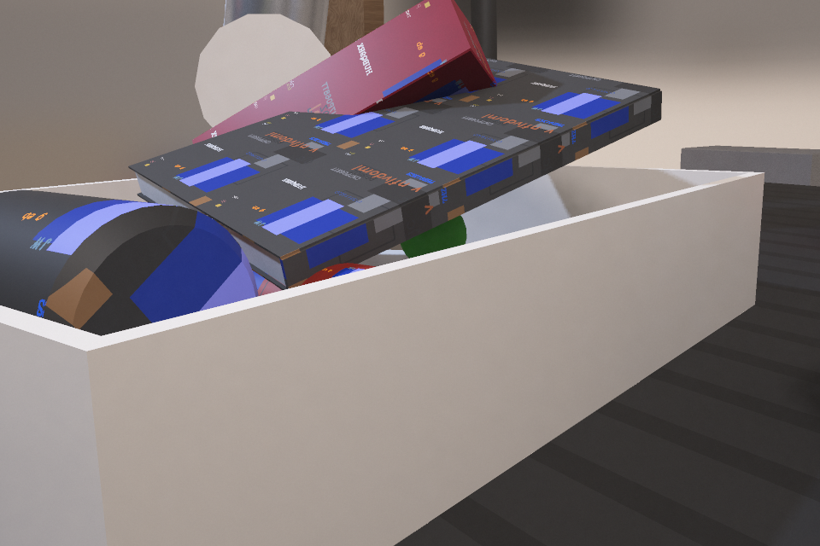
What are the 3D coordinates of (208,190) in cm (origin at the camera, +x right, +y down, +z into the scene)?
(-8.9, -3.7, 35.8)

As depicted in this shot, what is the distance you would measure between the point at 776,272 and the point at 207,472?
1.561 ft

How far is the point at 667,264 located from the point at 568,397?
0.308 feet

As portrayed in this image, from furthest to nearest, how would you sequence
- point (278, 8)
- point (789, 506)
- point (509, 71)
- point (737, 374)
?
point (278, 8) → point (509, 71) → point (737, 374) → point (789, 506)

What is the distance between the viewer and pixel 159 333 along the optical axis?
150mm

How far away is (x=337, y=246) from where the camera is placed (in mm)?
305

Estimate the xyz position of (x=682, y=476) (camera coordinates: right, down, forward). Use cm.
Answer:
(8.5, 6.4, 25.2)

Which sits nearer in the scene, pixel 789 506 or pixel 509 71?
pixel 789 506

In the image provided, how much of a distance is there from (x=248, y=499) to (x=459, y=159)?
0.699 feet

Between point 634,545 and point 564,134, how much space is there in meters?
0.205

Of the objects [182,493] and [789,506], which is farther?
[789,506]

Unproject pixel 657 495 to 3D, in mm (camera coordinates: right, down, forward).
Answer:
(74, 66, 240)

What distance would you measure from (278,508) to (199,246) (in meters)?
0.112

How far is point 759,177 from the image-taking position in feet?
1.433

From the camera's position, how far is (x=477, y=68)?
42.1 centimetres

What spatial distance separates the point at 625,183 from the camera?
0.488 m

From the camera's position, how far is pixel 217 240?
0.887ft

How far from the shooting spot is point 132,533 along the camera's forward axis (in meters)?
0.151

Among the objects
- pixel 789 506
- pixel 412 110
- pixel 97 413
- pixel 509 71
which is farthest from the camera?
pixel 509 71

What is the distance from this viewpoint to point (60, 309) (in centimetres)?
23.3

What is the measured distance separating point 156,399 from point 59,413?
0.018 meters

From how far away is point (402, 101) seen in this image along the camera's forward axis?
1.404 ft
